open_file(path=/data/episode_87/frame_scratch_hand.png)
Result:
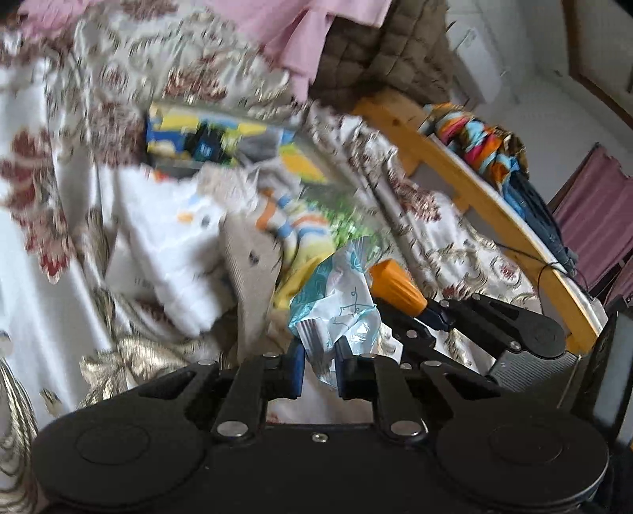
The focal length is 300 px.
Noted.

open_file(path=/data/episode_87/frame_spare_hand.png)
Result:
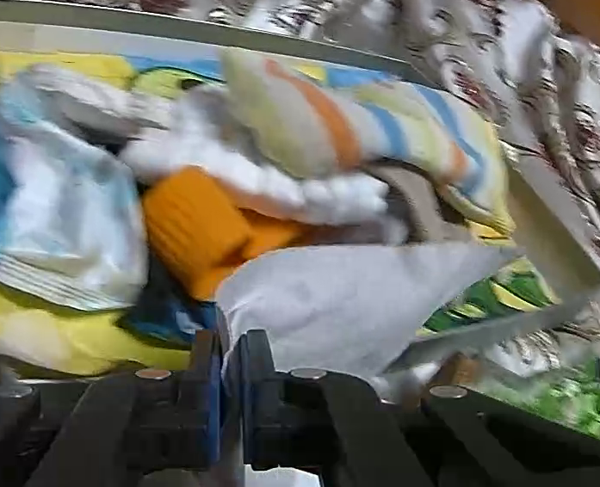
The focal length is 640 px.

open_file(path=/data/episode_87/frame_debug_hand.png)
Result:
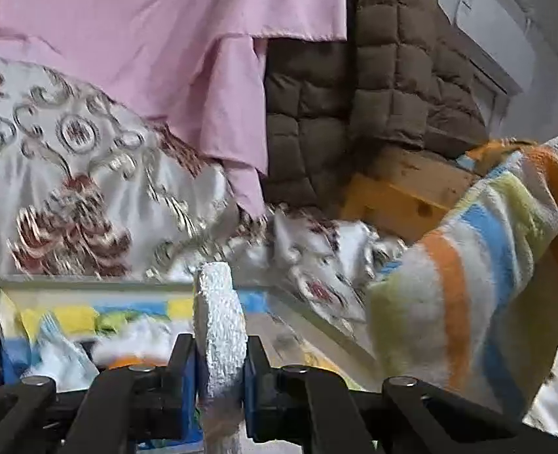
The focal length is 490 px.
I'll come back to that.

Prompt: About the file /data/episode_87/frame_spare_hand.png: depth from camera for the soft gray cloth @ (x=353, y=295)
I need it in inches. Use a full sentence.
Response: The soft gray cloth @ (x=353, y=295) lies at roughly 7.4 inches from the camera.

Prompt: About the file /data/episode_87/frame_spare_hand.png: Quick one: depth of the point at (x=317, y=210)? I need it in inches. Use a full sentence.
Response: The z-distance from the camera to the point at (x=317, y=210) is 10.9 inches.

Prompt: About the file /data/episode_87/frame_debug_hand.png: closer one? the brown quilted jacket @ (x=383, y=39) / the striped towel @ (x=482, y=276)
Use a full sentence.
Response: The brown quilted jacket @ (x=383, y=39) and the striped towel @ (x=482, y=276) differ in depth, and the closer of them is the striped towel.

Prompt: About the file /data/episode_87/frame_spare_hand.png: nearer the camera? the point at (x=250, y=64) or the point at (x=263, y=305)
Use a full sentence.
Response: In the comparison between the point at (x=250, y=64) and the point at (x=263, y=305), the closer to the camera is the point at (x=263, y=305).

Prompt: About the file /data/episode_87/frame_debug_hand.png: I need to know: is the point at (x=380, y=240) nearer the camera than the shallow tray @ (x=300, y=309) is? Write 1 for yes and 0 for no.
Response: 0

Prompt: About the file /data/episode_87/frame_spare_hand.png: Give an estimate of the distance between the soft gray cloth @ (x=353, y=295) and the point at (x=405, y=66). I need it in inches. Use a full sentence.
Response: distance from the soft gray cloth @ (x=353, y=295) to the point at (x=405, y=66) is roughly 13.9 inches

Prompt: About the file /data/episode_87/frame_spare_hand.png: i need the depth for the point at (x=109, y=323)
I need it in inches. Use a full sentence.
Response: The z-distance from the camera to the point at (x=109, y=323) is 8.1 inches.

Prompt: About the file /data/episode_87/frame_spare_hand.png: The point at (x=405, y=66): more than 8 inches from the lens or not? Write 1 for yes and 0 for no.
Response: 1

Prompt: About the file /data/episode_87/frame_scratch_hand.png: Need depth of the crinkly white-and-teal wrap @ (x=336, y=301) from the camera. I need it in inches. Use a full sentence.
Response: Looking through the camera, the crinkly white-and-teal wrap @ (x=336, y=301) is about 6.1 inches away.

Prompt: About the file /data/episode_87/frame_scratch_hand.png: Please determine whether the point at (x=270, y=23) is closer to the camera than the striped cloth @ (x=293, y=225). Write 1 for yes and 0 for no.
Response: 0

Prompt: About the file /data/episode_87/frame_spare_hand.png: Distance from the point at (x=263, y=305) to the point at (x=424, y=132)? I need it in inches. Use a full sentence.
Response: The 3D distance between the point at (x=424, y=132) and the point at (x=263, y=305) comes to 6.0 inches.

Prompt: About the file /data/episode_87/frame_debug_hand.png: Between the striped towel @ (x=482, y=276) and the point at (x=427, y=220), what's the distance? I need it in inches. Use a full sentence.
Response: Taking depth into account, the striped towel @ (x=482, y=276) and the point at (x=427, y=220) are 26.2 inches apart.

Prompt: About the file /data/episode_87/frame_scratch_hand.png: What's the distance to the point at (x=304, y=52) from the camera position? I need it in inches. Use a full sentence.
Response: Measured from the camera, the point at (x=304, y=52) is 27.1 inches away.

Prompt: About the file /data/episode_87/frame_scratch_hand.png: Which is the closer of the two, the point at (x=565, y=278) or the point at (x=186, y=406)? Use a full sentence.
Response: Depth-wise, of the point at (x=565, y=278) and the point at (x=186, y=406), the nearer is the point at (x=186, y=406).

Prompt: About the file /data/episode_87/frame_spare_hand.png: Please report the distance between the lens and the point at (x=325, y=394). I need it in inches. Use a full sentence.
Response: The point at (x=325, y=394) has a depth from the camera of 4.0 inches.

